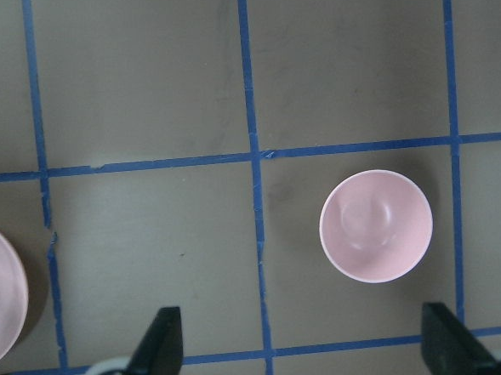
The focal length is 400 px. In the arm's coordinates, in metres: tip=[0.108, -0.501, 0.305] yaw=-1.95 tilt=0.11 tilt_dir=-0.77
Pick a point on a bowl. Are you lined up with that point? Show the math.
Bowl: at (376, 215)
Going straight down, the gripper lands at: (272, 220)
Gap right in the image: about 0.122 m
Gap up in the image: about 0.004 m
Image right, in the arm's axes = (cos(yaw), sin(yaw)) = (cos(-1.95), sin(-1.95)) = (-0.370, -0.929)
Image up, in the arm's axes = (-sin(yaw), cos(yaw)) = (0.929, -0.370)
Move = gap right * image right + gap up * image up = 0.122 * (-0.370, -0.929) + 0.004 * (0.929, -0.370) = (-0.041, -0.115) m
Goal = tip + move = (0.108, -0.501) + (-0.041, -0.115) = (0.067, -0.616) m
Distance to move = sqrt((-0.041)^2 + (-0.115)^2) = 0.122 m
Lined up (within 0.02 m)? 0.122 >= 0.02, so no
